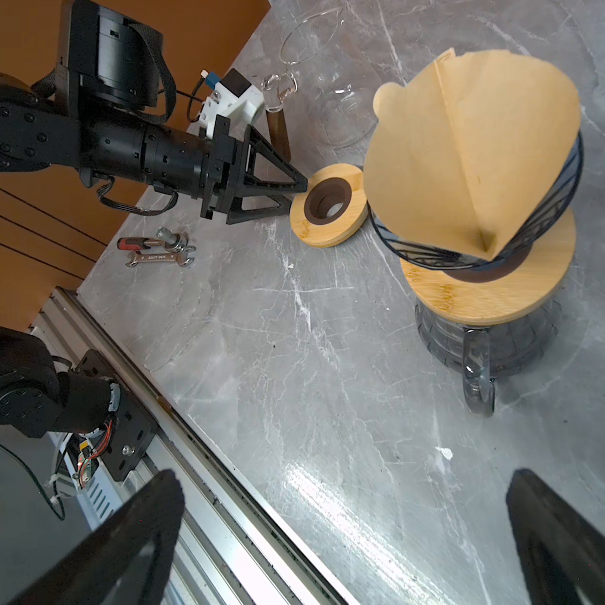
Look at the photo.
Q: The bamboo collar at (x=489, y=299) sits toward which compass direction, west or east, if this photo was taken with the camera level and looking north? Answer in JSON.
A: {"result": "east"}
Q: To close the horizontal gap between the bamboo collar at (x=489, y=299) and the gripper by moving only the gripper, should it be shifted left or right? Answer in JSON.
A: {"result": "right"}
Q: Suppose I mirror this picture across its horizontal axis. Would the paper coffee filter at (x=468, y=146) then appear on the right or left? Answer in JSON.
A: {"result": "right"}
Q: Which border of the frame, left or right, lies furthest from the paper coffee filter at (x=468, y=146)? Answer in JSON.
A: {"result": "left"}
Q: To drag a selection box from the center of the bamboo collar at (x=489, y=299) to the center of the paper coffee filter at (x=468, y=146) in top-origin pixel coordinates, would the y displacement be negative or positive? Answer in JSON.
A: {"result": "negative"}
